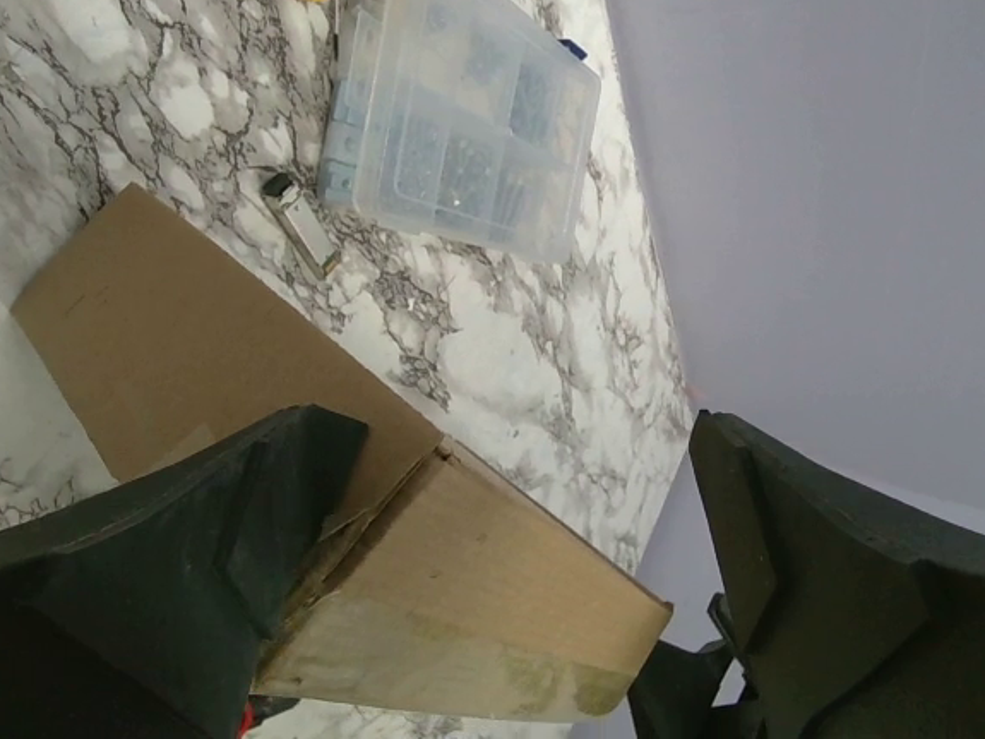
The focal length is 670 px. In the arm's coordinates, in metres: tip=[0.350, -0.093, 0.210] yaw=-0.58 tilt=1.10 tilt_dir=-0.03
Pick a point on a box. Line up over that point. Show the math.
Box: pixel (463, 120)
Where the gripper would land: (49, 283)
Error right in the image ≈ 0.198 m
Error up in the image ≈ 0.044 m
Image right, in the arm's axes = (cos(yaw), sin(yaw)) = (cos(-0.58), sin(-0.58)) = (0.836, -0.548)
Image up, in the arm's axes = (-sin(yaw), cos(yaw)) = (0.548, 0.836)
Move = error right × image right + error up × image up = 0.198 × (0.836, -0.548) + 0.044 × (0.548, 0.836) = (0.190, -0.072) m
New position = tip + move = (0.350, -0.093) + (0.190, -0.072) = (0.540, -0.165) m
Length of the move = √(0.190² + (-0.072)²) = 0.203 m
Lined up before moving (within 0.02 m)? 0.203 ≥ 0.02, so no
